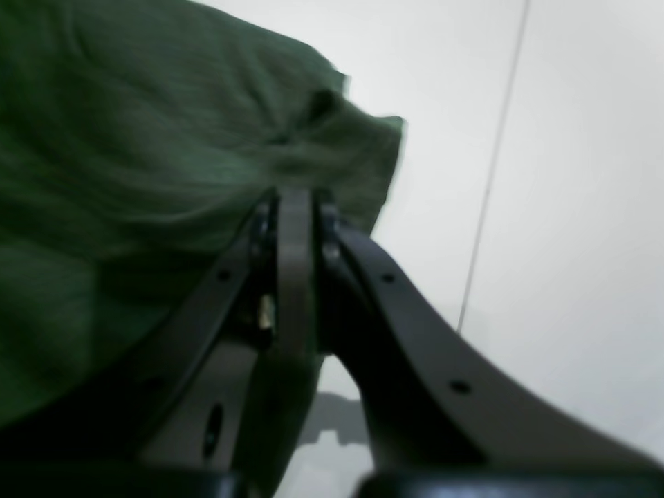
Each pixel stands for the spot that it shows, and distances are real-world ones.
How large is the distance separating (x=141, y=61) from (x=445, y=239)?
0.135 meters

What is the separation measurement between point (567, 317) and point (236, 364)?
176 mm

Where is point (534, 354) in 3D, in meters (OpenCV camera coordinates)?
(0.097, 0.051, 0.190)

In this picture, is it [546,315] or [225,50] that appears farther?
[546,315]

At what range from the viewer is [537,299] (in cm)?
18.7

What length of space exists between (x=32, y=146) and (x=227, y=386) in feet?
0.338

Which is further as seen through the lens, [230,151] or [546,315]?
[546,315]

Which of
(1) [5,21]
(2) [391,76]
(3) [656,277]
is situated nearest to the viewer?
(1) [5,21]

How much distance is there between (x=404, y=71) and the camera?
0.516 feet

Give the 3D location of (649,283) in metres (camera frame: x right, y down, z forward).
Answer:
(0.161, 0.017, 0.204)

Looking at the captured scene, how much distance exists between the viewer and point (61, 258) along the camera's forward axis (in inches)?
4.66

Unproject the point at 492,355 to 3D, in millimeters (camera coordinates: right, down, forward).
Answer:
(75, 50, 184)

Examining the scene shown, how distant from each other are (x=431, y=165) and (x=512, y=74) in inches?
2.13

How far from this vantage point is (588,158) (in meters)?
0.185

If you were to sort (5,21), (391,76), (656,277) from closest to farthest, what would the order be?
(5,21)
(391,76)
(656,277)

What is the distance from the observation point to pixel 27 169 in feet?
0.369

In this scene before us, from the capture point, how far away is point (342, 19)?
14.8cm

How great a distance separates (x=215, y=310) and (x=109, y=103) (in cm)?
8.8

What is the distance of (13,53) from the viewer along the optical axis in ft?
0.371

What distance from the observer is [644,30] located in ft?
0.611

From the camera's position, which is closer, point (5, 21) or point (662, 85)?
point (5, 21)

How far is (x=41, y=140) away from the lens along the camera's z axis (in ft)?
0.371

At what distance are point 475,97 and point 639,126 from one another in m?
0.089
